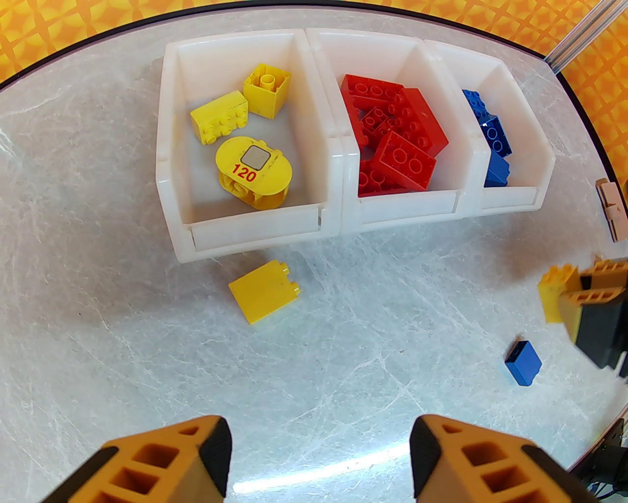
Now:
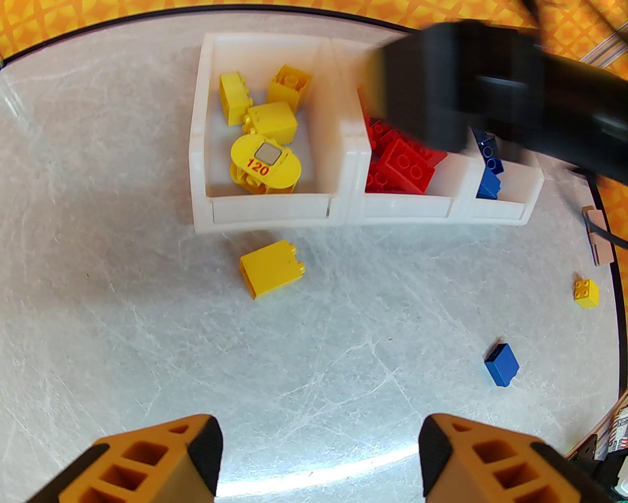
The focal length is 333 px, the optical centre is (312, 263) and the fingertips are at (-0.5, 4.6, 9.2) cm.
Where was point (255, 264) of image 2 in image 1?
[245, 291]
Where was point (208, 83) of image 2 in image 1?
[172, 98]
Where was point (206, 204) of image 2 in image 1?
[184, 232]
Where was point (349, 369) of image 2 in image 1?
[359, 388]
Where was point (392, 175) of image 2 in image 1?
[389, 172]
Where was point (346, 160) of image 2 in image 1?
[332, 165]
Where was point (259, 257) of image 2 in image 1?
[248, 282]
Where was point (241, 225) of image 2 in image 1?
[227, 249]
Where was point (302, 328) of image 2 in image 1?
[305, 350]
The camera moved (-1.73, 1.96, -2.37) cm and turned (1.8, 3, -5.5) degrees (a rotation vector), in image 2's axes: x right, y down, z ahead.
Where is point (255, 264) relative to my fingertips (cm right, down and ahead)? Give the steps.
In image 1: (245, 291)
Lens distortion: small
Without the rotation = (245, 291) rotated by (-1.8, -3, 5.5) degrees = (224, 294)
Parallax in x = 224 - 255 = -31 px
Pixels from centre = 224 - 312 = -88 px
Depth = (focal length * move right - pixels from centre * move ahead) / parallax = (333 * (-1.73) - (-88) * (-2.37)) / (-31) = (-576.09 - 208.56) / (-31) = -784.65 / (-31) = 25.3 cm
Right of the camera = (x - centre x) * depth / focal length = (255 - 312) * 25.3 / 333 = -4.3 cm
Down from the camera = (y - centre y) * depth / focal length = (264 - 263) * 25.3 / 333 = 0.1 cm
Offset = (right, down, depth) - fingertips = (-4.3, 0.1, 25.3) - (-0.5, 4.6, 9.2) = (-3.8, -4.5, 16.1) cm
Between the fingers? no
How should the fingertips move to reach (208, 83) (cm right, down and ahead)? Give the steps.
In image 1: (172, 98)
Lens distortion: too large to triangulate
Depth ~ 21.9 cm
Right of the camera ~ -8.1 cm
Down from the camera ~ -14.1 cm
Offset = (right, down, depth) - fingertips = (-8.1, -14.1, 21.9) - (-0.5, 4.6, 9.2) = (-7.6, -18.7, 12.7) cm
Between the fingers? no
